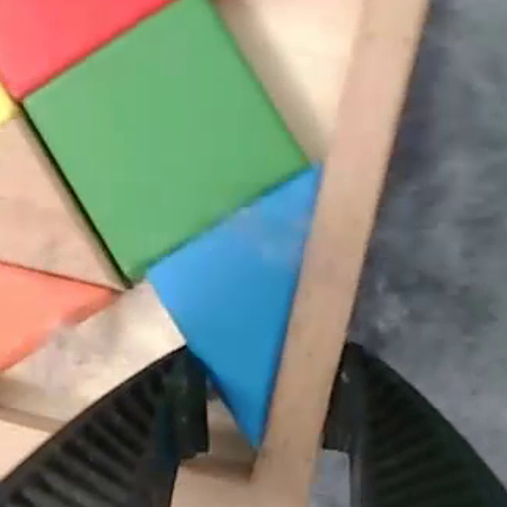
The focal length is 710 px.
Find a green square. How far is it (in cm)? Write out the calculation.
Position in the image: (165, 123)
Opposite edges: (72, 190), (255, 78)
Span in the image = sqrt((255 - 72)^2 + (190 - 78)^2) = 215 px
True span: about 4.1 cm
Distance = focal length * true span / span in the image = 710 * 4.1 / 215 = 13.5 cm
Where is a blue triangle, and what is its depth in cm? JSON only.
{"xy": [239, 292], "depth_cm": 13.6}
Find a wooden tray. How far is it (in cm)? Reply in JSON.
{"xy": [380, 134], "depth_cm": 12.8}
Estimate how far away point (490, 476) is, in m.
0.095
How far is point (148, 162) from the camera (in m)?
0.136
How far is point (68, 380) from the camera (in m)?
0.151
